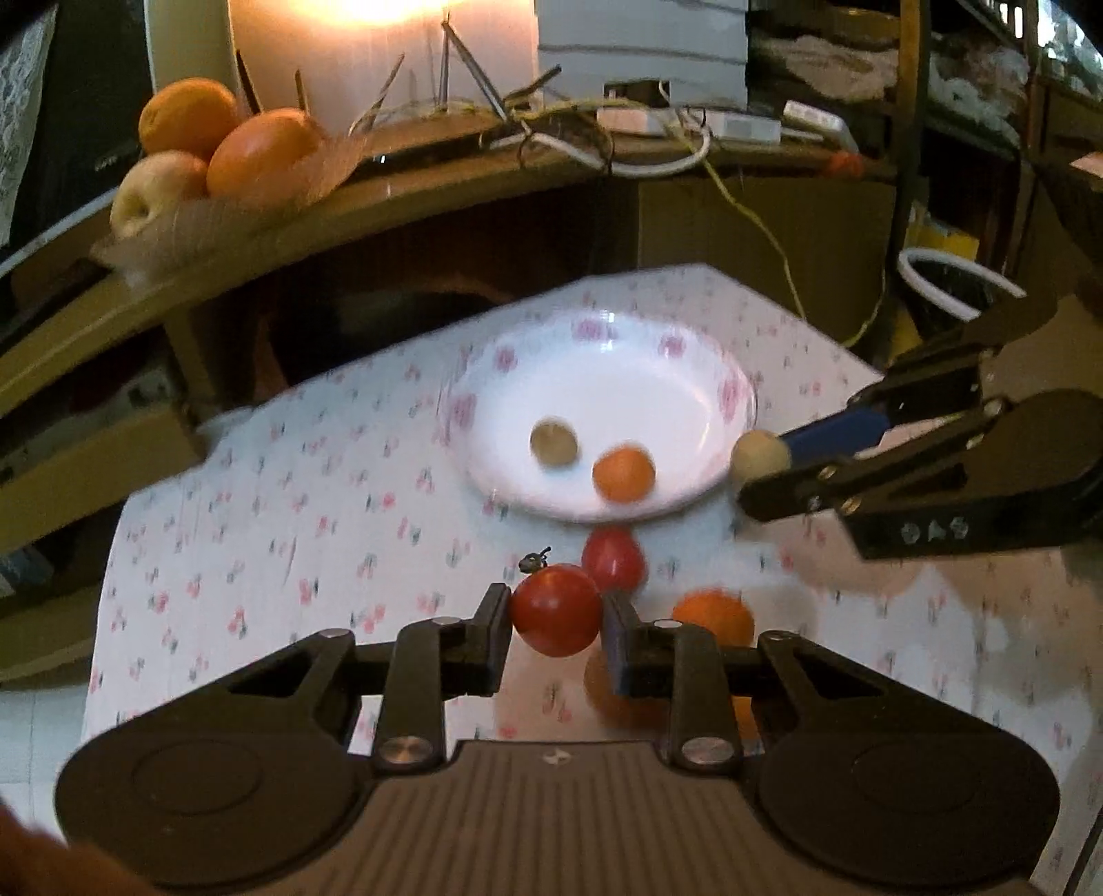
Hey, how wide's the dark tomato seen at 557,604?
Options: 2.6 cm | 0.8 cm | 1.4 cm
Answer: 2.6 cm
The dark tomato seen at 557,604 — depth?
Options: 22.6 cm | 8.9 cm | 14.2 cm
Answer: 14.2 cm
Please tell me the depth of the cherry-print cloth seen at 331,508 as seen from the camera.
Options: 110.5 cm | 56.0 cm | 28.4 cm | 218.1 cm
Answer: 28.4 cm
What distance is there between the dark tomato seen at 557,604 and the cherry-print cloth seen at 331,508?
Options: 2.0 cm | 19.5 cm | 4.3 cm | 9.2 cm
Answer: 19.5 cm
